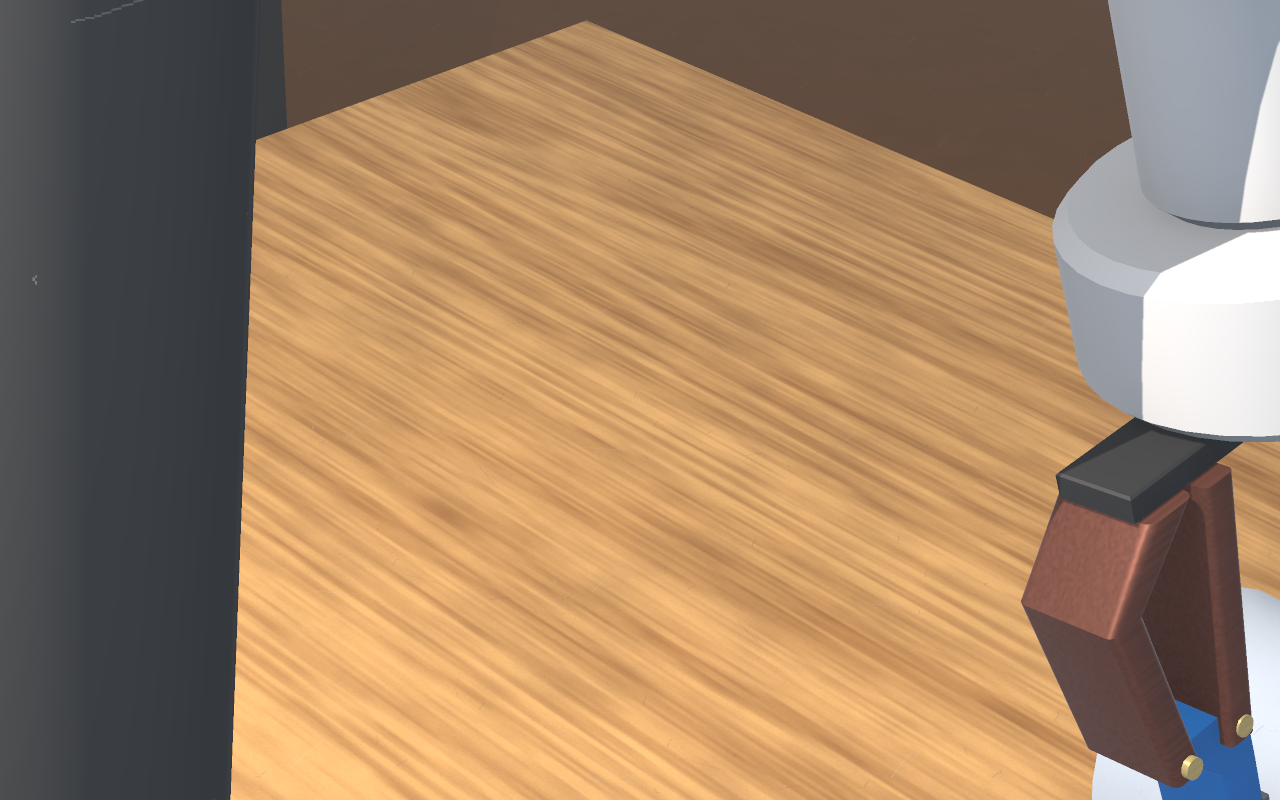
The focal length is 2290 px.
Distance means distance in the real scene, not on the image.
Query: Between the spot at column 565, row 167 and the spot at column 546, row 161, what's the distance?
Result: 0.012m
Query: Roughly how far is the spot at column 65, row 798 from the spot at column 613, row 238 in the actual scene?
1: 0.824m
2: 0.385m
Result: 1
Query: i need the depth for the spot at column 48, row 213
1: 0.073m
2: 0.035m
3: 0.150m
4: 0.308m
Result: 4
